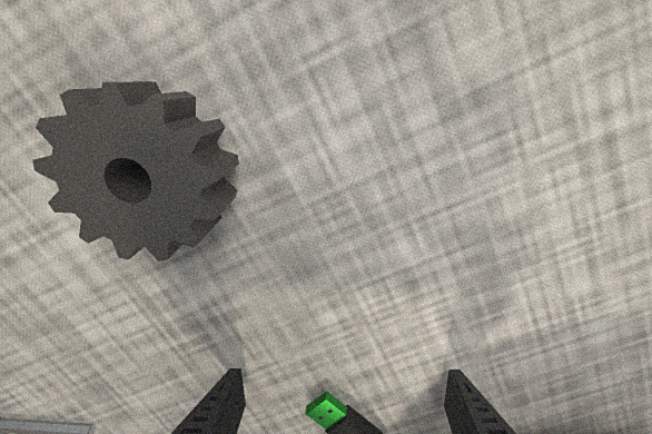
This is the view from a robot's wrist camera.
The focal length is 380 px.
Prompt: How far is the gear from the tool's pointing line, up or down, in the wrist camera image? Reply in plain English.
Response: 8.1 centimeters up in the wrist view.

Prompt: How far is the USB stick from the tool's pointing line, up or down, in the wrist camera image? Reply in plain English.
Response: 1.8 centimeters down in the wrist view.

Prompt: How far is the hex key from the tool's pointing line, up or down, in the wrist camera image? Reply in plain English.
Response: 2.5 centimeters down in the wrist view.

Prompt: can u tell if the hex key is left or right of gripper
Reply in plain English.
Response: Confirmed: left.

